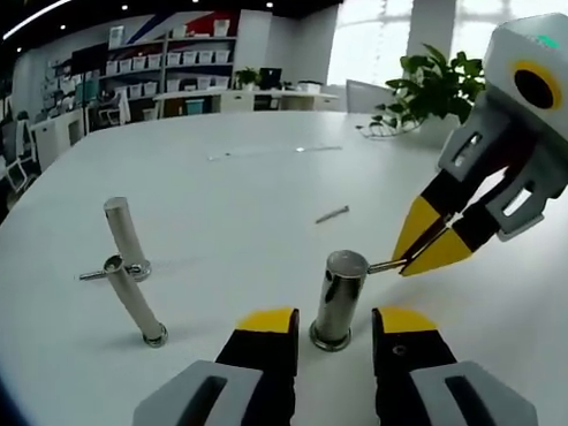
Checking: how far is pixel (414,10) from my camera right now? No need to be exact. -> about 188 cm
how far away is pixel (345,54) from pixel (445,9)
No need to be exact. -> about 204 cm
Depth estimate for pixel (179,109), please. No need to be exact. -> about 416 cm
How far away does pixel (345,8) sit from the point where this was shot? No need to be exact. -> about 312 cm
